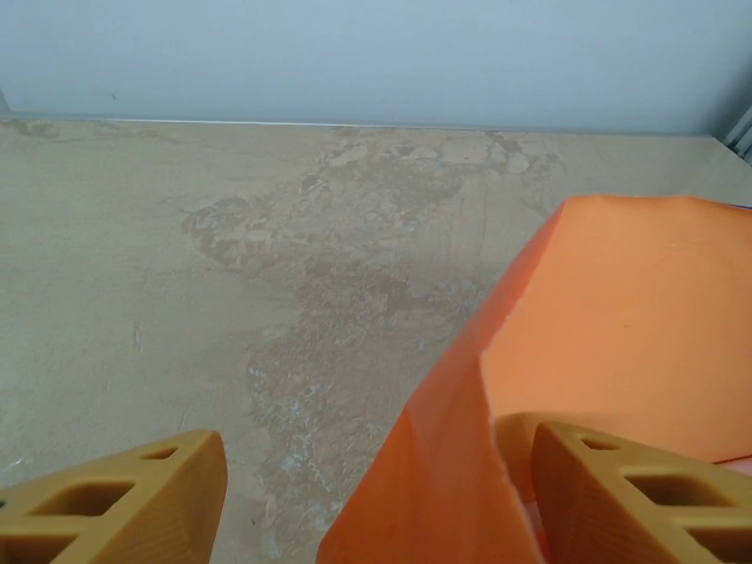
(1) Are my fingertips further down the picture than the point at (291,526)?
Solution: No.
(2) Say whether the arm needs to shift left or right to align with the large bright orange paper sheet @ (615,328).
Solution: Right.
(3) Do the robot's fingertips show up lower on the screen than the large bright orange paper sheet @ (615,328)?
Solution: Yes.
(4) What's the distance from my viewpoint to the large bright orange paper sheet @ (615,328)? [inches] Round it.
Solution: ~4 in.
